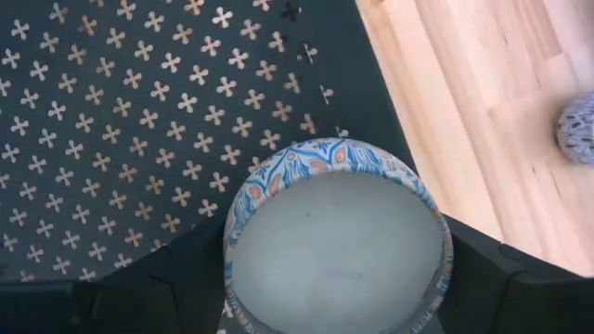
Q1. How far into the scene is the spot at pixel (55,16), counting from the camera?
A1. 0.111 m

Q2. Tell me how far into the scene the spot at pixel (350,165) sits, measured from the camera.
A2. 0.073 m

Q3. Depth estimate for the spot at pixel (270,321), please.
A3. 0.087 m

Q4. Of the spot at pixel (289,160) and the spot at pixel (492,163), which sits deeper in the scene?
A4. the spot at pixel (492,163)

Q5. From the camera, how far is the spot at pixel (561,29)?
A5. 0.238 m

Q6. From the camera, how far is the spot at pixel (431,21)?
A6. 0.239 m

Q7. What distance separates the spot at pixel (561,29) from the spot at pixel (350,165)?
A7. 0.281 m

Q8. Between the spot at pixel (55,16) and the spot at pixel (492,163), how far is it?
A8. 0.291 m

